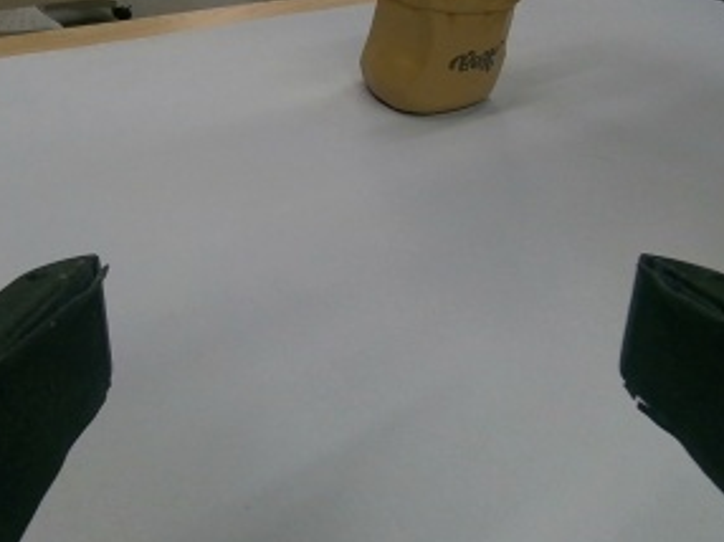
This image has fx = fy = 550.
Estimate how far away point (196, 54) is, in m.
0.375
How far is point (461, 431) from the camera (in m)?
0.169
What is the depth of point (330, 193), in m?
0.260
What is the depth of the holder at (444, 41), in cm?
30.8
